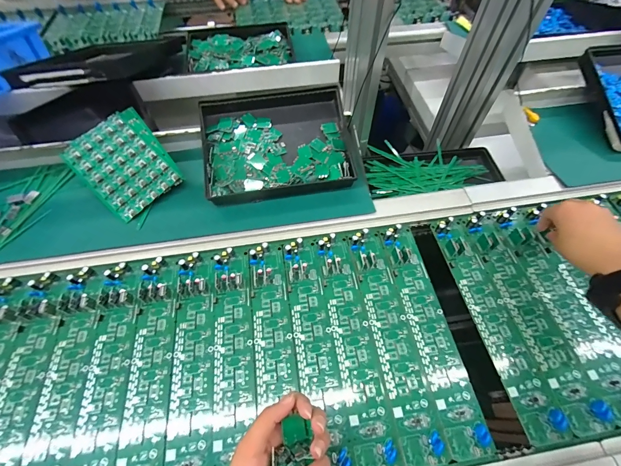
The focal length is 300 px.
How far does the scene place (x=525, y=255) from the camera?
1.376 feet

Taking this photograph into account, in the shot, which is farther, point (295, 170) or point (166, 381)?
point (295, 170)

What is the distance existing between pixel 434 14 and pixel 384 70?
0.734ft

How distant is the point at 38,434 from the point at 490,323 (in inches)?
20.58

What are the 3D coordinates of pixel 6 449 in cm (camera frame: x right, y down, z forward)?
(-31.4, 22.4, 30.9)

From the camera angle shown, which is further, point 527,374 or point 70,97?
point 70,97

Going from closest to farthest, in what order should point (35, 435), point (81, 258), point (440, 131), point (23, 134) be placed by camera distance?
point (35, 435), point (81, 258), point (23, 134), point (440, 131)

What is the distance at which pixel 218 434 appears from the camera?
1.034 feet

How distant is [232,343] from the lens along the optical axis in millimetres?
363

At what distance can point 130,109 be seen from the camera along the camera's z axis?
1.600 feet

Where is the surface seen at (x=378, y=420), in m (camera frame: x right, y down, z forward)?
(0.073, 0.200, 0.320)

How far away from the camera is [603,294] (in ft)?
0.976

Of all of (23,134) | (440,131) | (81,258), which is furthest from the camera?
(440,131)

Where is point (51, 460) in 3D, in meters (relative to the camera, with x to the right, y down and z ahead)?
(-0.264, 0.233, 0.306)

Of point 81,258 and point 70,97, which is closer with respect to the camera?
point 81,258

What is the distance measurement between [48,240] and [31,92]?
31.5 cm

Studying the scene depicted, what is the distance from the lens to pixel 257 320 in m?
0.376

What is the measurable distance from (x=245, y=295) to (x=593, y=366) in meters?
0.418

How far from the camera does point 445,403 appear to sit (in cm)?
32.7

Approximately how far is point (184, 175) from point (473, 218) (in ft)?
1.459

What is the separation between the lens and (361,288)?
399mm

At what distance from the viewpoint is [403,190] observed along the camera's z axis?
579 millimetres

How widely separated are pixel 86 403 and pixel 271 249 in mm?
271
